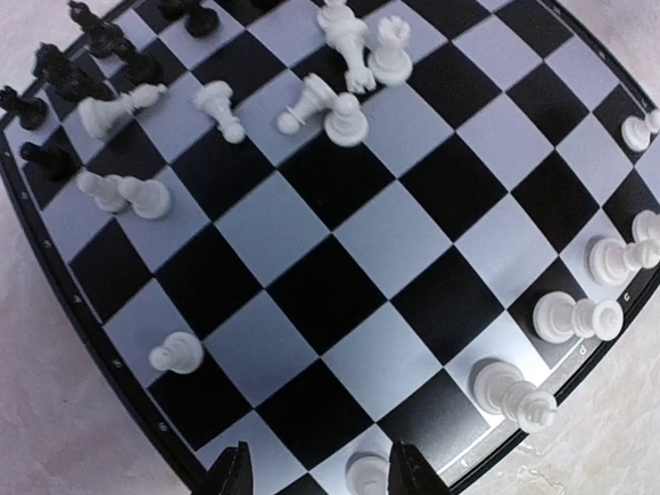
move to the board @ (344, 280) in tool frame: right by 1 centimeter / up by 2 centimeters / forward by 6 centimeters
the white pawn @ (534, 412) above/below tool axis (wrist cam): up by 1 centimeter
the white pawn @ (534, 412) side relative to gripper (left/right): right
